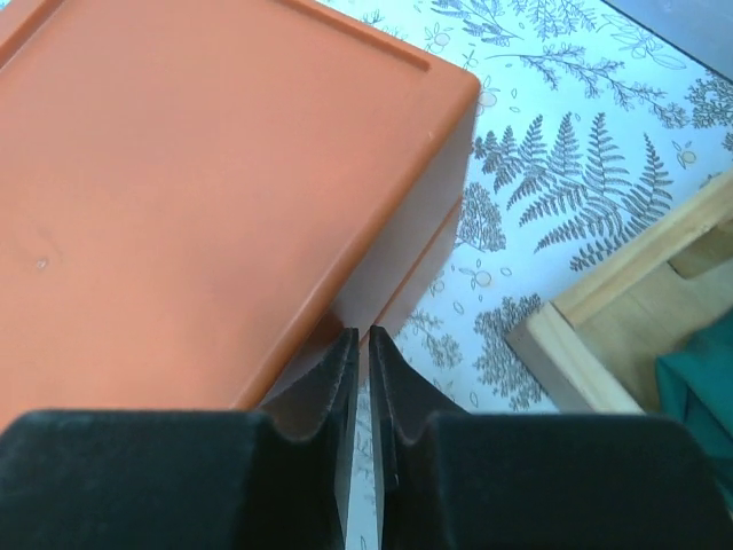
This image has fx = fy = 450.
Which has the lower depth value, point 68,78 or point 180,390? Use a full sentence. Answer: Point 68,78 and point 180,390 differ in depth, and the closer of them is point 180,390.
